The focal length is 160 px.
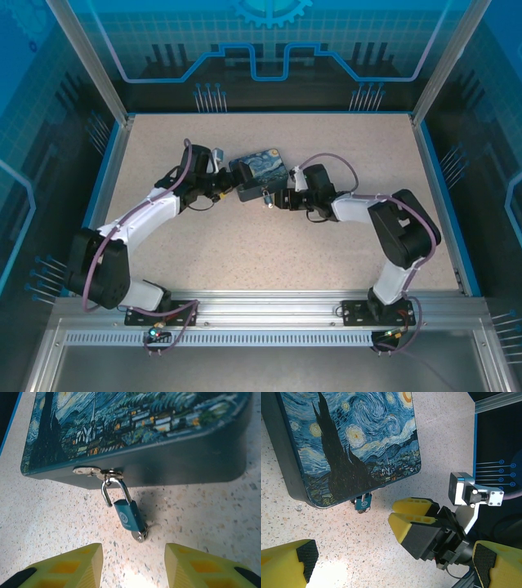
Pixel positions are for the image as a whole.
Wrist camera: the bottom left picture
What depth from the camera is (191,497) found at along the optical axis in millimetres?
124

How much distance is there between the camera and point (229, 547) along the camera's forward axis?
4.07 inches

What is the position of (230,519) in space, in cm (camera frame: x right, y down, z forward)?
(6.7, 1.9, 10.6)

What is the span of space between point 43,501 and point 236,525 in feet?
0.88

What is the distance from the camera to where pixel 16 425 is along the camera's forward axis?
443 mm

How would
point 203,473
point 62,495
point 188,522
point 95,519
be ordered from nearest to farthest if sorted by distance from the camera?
point 203,473 < point 188,522 < point 95,519 < point 62,495

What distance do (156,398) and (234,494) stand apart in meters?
0.08

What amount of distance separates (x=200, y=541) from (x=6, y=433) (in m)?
0.64

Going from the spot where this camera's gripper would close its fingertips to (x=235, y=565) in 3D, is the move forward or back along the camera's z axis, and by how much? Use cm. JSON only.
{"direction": "back", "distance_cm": 2.9}

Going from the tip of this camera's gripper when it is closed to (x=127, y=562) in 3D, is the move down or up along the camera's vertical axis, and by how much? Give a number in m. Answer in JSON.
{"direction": "down", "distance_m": 0.030}

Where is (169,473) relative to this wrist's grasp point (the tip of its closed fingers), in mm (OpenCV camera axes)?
(23, -46, 8)

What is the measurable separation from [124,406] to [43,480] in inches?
9.96

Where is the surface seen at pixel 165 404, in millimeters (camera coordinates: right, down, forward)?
(14, -35, 64)

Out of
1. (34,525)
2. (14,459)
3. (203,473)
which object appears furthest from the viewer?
(14,459)

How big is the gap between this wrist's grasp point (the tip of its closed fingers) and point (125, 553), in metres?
0.06

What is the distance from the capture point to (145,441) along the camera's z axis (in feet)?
0.22

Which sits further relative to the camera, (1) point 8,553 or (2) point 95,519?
(1) point 8,553

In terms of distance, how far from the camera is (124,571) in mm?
146

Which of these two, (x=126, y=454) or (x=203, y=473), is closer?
(x=126, y=454)

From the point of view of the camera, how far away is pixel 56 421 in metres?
0.12

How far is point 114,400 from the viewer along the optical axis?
8.4 centimetres

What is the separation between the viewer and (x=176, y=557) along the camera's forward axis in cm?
7.2

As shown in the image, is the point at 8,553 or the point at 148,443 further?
the point at 8,553

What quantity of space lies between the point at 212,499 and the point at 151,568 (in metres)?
0.07

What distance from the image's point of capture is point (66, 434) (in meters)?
0.11

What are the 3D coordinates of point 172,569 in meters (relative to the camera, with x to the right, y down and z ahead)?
(0.020, 0.038, 0.078)

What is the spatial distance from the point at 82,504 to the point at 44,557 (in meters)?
0.10
